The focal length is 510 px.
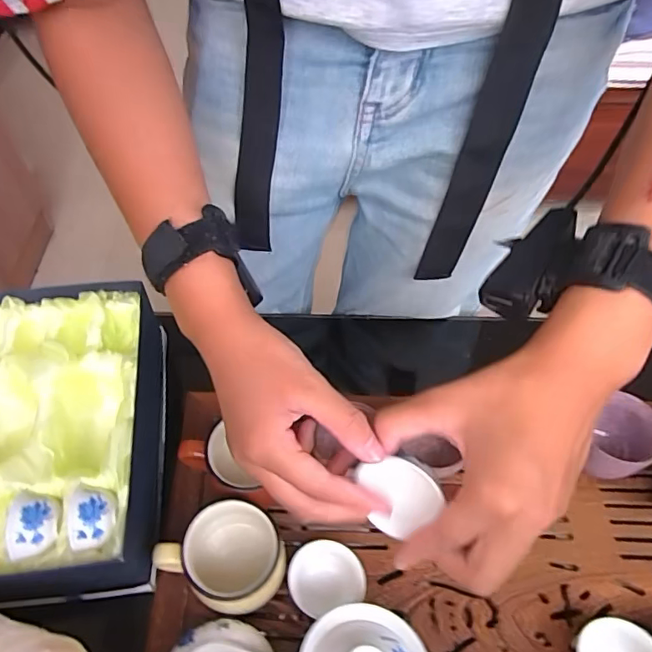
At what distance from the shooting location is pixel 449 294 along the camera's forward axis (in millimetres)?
520

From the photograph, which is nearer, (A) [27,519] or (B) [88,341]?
(A) [27,519]

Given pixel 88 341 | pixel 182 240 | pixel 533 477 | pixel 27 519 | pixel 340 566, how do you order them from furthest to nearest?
pixel 88 341 > pixel 340 566 > pixel 27 519 > pixel 182 240 > pixel 533 477

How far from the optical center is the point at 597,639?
35.6 centimetres

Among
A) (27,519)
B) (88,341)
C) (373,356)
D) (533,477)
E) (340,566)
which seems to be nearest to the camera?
(533,477)

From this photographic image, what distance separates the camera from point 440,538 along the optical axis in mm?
267

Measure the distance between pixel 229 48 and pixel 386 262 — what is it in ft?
0.73

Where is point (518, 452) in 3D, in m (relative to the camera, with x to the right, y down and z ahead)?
(0.092, 0.062, 0.254)

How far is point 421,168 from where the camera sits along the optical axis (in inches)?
17.01

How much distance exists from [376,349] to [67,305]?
1.124 feet

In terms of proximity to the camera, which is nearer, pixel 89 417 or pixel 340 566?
pixel 340 566

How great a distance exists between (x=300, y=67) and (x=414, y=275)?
0.20 meters

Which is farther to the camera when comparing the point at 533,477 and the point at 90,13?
the point at 90,13

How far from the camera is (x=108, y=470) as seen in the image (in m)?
0.36

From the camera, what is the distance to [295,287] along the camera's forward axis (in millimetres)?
555

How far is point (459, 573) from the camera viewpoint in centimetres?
27.6

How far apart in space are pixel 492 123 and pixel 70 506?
1.310 ft

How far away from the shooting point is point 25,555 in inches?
12.67

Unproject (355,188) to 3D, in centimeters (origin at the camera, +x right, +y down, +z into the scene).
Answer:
(2.4, -12.4, 47.7)

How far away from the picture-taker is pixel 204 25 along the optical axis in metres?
0.40

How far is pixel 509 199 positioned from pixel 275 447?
0.29m

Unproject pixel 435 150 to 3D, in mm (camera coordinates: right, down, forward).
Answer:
(81, -133, 408)
